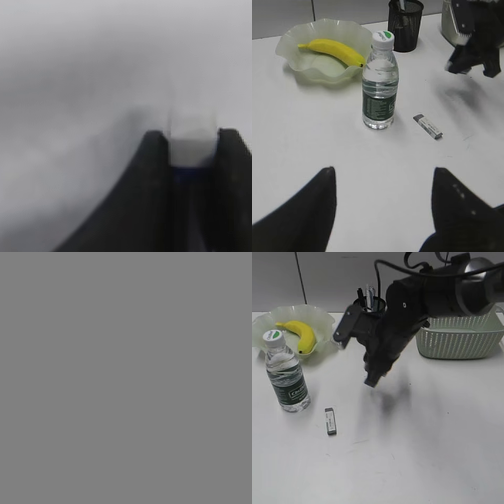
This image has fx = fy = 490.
The small white eraser at <194, 148> or the spot at <130, 58>, farther from camera? Tell me briefly. The spot at <130, 58> is further away.
What is the distance between the spot at <242, 6> and the small white eraser at <194, 148>, measured point to point? Roughly is fine. Tell me briefly. My estimate is 3 in.
Range to the spot at <128, 67>? Roughly is fine. Tell me briefly. It's roughly 6 in from the lens.
What is the distance between the camera and the spot at <242, 6>? Roughly is fine. Tell me briefly. Roughly 6 in.
Find the depth of the spot at <72, 146>. Roughly is fine. Tell me briefly. I'd estimate 7 in.
Say the depth of the spot at <251, 16>. Roughly is fine. Tell me briefly. Looks like 6 in.
I want to know how far the spot at <128, 67> is from the spot at <31, 72>. Roughly is fine. Tell me briefly. I get 1 in.
